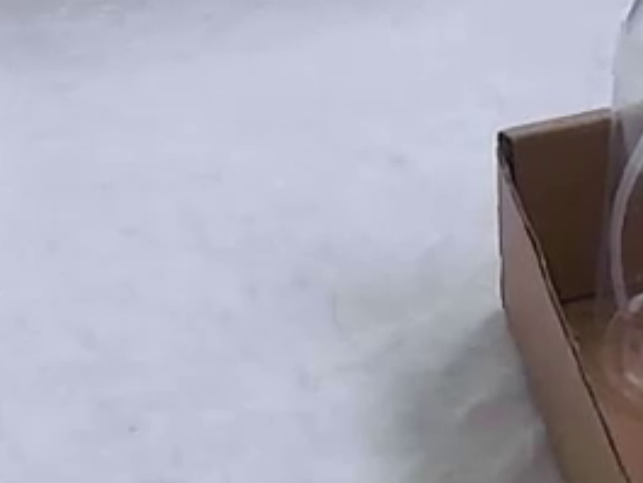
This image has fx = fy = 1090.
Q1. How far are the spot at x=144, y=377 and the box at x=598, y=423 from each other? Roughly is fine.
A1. 0.12 m

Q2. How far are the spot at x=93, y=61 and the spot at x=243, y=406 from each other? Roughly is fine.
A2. 0.16 m

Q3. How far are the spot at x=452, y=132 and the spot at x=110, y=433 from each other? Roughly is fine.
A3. 0.13 m

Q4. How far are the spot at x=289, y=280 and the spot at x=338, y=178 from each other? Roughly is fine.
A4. 0.04 m

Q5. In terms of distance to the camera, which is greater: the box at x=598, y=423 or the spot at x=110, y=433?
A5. the spot at x=110, y=433

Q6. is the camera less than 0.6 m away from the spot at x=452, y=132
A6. yes

